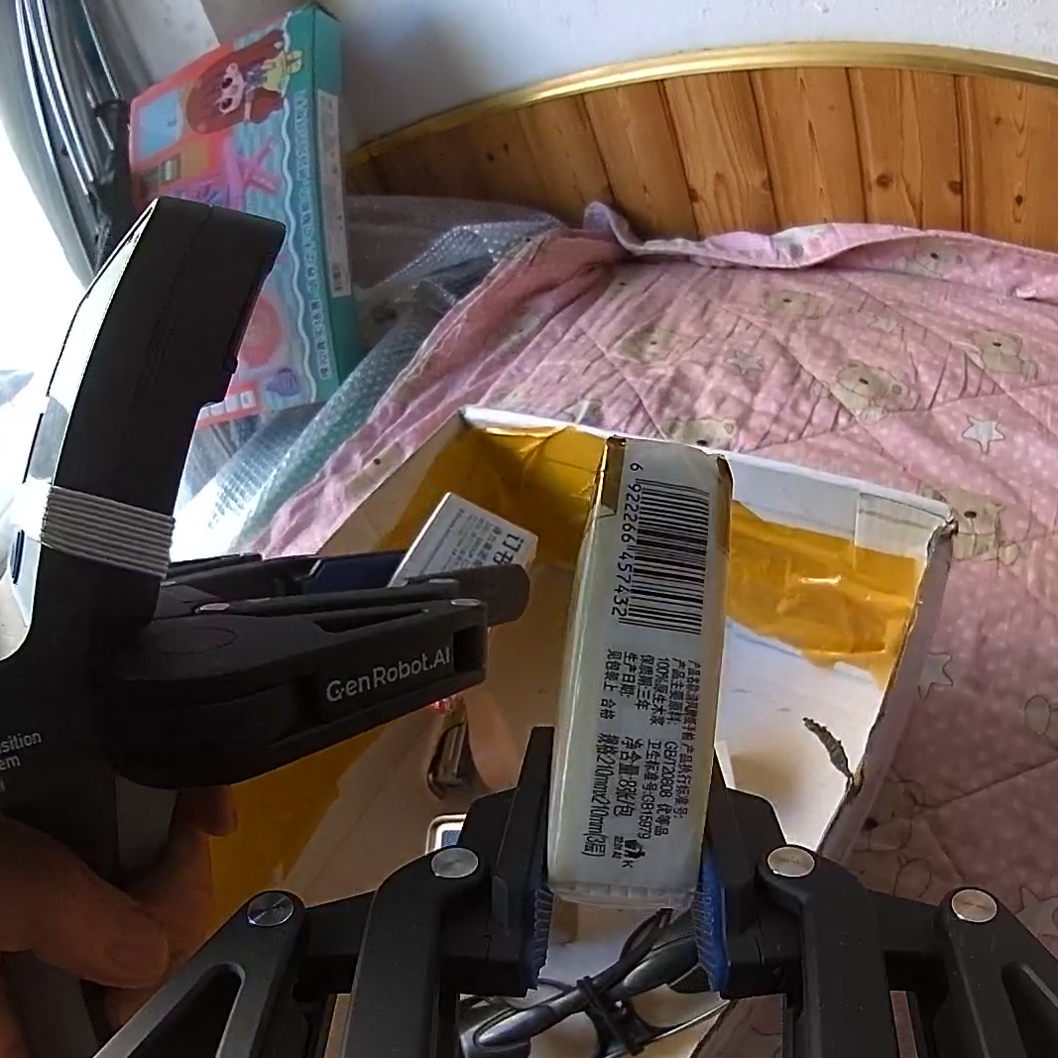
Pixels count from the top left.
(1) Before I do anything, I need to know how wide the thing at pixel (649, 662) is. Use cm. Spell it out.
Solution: two centimetres
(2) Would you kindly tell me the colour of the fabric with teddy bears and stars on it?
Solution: The fabric is pink.
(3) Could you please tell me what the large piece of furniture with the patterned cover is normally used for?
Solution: Sleeping or resting
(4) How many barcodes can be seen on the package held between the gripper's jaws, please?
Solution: There is one barcode on the package.
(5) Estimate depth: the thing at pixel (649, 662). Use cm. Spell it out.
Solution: nine centimetres
